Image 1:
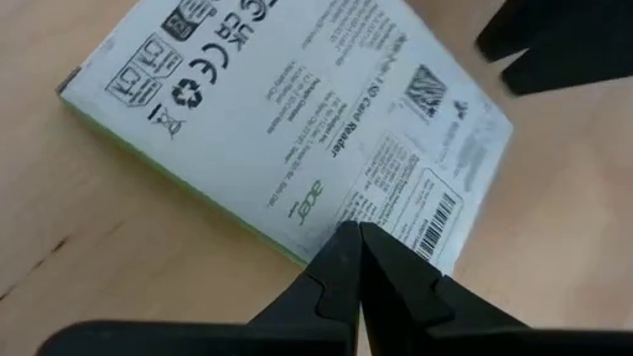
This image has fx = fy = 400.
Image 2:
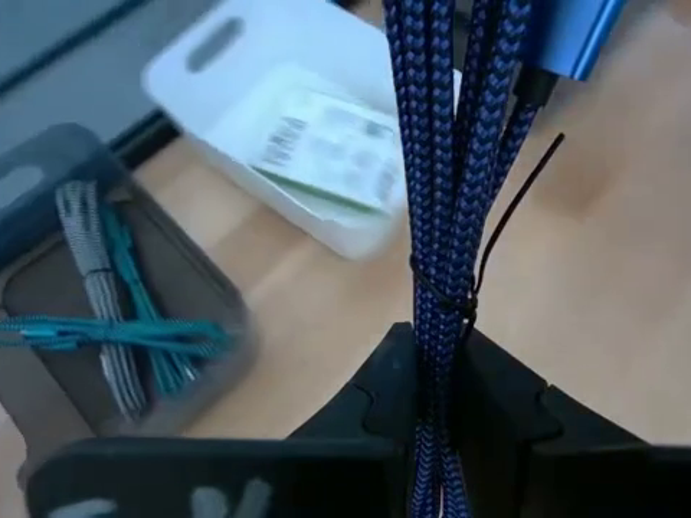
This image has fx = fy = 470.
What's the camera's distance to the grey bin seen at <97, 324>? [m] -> 0.306
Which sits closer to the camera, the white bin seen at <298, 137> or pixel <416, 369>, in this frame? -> pixel <416, 369>
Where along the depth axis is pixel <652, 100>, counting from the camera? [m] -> 0.397
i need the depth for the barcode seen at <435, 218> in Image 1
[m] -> 0.124
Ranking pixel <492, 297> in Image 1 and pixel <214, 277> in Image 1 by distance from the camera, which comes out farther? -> pixel <492, 297> in Image 1
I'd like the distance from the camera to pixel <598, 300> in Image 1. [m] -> 0.202
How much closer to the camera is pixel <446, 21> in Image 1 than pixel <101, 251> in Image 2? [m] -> 0.173
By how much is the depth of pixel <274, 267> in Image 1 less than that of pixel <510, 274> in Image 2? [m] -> 0.228
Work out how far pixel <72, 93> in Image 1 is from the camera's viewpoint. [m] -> 0.077
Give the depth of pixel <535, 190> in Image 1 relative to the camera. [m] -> 0.180
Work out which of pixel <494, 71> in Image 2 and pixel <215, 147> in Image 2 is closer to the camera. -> pixel <494, 71> in Image 2
